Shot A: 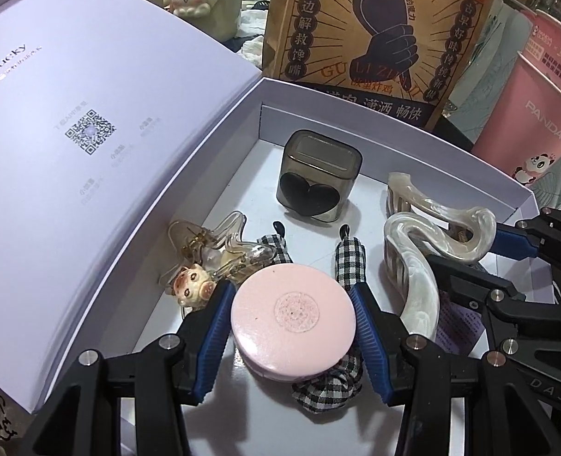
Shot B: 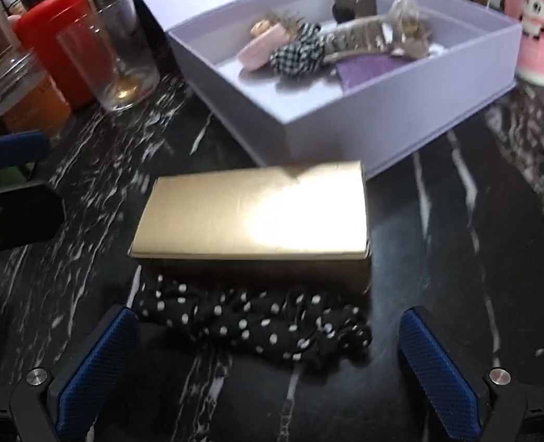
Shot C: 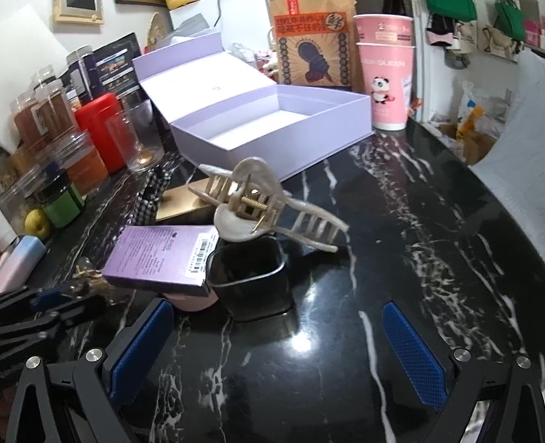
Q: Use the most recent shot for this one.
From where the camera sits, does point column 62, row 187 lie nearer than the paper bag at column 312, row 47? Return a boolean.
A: true
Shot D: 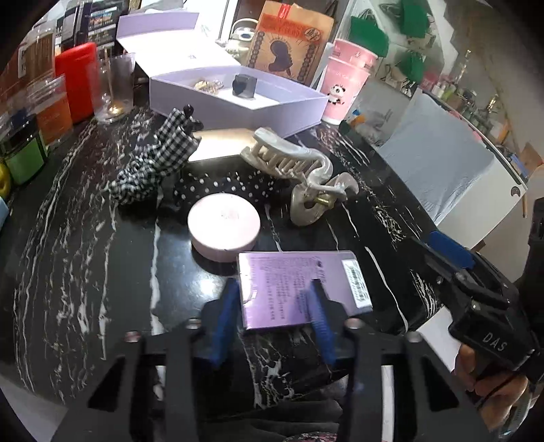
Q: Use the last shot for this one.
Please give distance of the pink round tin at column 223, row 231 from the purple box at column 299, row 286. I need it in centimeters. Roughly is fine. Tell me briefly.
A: Somewhere around 6 centimetres.
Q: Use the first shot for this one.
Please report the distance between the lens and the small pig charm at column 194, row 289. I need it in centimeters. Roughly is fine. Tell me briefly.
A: Approximately 12 centimetres.
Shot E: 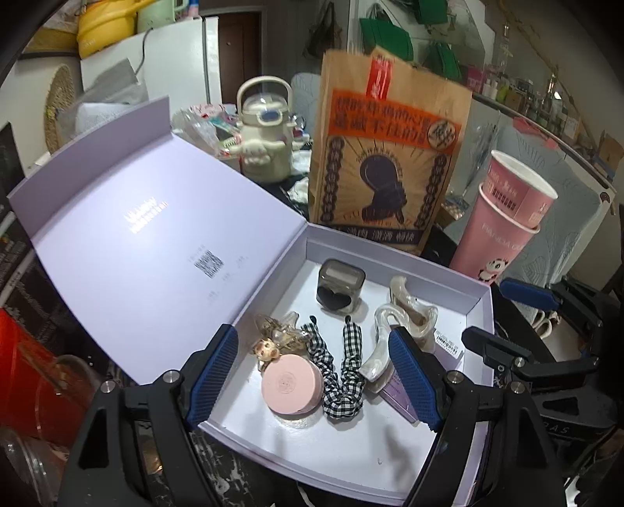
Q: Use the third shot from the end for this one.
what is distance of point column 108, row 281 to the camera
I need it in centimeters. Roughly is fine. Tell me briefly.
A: Estimated at 16 centimetres.
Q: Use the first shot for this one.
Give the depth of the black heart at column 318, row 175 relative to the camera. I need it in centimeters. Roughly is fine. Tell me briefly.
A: It's 15 centimetres away.
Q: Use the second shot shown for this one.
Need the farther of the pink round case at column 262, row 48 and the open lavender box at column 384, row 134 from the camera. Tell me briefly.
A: That's the pink round case.
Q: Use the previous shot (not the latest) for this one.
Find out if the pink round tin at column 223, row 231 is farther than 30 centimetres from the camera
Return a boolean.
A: false
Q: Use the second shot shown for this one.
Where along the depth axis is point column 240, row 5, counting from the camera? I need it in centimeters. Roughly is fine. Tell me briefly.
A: About 27 centimetres from the camera.
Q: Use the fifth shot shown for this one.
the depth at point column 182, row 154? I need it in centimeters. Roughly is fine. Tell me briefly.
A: 23 centimetres.
